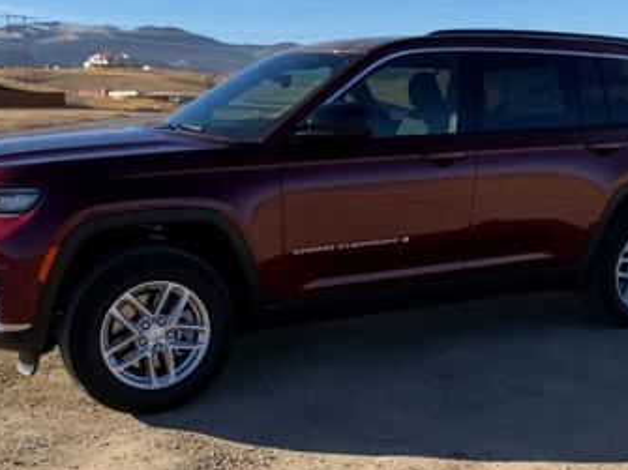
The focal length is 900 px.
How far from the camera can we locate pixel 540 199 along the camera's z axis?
554 centimetres

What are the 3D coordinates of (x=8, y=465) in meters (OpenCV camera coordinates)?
(-1.33, 1.00, 3.95)

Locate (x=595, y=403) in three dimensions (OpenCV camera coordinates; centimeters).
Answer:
(147, 88, 471)

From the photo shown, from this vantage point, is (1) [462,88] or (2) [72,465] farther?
(1) [462,88]

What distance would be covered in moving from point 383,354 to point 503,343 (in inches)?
32.2

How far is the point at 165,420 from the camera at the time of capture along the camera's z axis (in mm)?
4472

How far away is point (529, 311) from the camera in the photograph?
6.50m

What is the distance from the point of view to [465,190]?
5.23 m

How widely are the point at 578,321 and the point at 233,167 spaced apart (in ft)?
9.77

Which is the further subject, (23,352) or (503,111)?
(503,111)

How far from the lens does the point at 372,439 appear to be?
4253mm

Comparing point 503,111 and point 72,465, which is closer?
point 72,465

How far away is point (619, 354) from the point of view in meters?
5.52

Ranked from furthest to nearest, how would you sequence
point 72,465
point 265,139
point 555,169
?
point 555,169 > point 265,139 > point 72,465

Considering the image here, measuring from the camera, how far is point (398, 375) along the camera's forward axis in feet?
16.6

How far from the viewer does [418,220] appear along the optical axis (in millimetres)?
5090

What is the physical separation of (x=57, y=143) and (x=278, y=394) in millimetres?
1790

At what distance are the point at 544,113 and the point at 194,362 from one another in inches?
106

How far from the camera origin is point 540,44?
18.6ft

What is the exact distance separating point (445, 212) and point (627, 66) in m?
1.93

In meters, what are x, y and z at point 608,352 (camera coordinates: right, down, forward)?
(1.81, 0.73, 5.55)

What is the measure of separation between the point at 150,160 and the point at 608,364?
9.63 feet

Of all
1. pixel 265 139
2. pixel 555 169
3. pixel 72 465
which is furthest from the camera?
pixel 555 169
